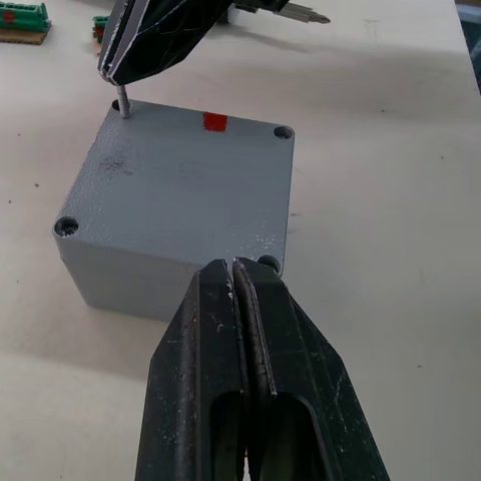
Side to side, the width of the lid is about 0.074 metres.
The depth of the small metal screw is 0.155 metres.
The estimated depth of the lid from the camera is 0.141 metres.
